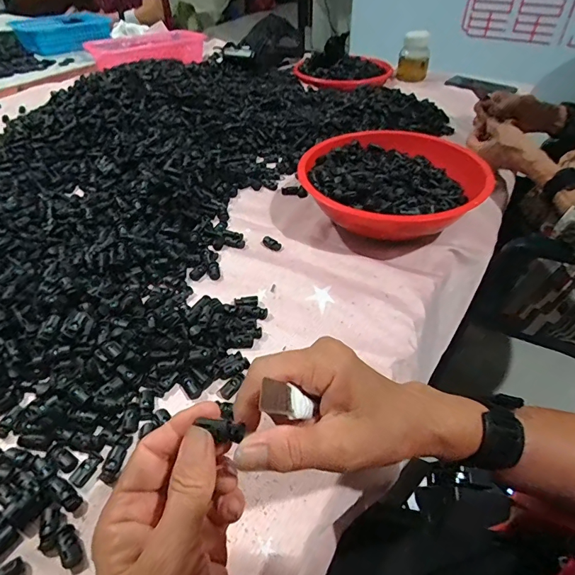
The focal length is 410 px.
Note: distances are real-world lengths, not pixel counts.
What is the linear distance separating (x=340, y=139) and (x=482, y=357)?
65.7cm

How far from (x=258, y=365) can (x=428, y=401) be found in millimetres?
120

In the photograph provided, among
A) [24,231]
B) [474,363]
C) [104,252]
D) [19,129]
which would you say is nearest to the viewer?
[104,252]

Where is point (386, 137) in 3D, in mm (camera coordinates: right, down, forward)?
(154, -231, 631)

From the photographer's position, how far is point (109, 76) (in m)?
0.763

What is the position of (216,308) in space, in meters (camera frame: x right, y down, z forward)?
(-0.079, 0.023, 0.451)

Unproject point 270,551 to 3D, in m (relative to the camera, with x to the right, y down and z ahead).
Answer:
(-0.012, 0.189, 0.293)

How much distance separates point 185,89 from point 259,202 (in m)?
0.298

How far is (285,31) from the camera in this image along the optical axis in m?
1.143

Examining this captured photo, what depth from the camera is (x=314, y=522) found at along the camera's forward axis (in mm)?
308

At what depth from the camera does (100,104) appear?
0.727 m

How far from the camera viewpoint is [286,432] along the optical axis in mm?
220

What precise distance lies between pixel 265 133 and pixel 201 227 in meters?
0.293

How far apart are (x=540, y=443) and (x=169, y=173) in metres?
0.527

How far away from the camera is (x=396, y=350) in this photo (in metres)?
0.417

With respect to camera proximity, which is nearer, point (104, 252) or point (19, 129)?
point (104, 252)

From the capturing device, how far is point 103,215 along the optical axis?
563 millimetres

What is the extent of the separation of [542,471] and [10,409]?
0.436m

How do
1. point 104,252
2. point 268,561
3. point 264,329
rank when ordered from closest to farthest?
point 268,561
point 264,329
point 104,252

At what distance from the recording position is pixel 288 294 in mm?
477

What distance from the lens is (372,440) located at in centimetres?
22.9

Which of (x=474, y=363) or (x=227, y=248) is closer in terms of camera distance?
(x=227, y=248)

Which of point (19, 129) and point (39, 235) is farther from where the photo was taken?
point (19, 129)
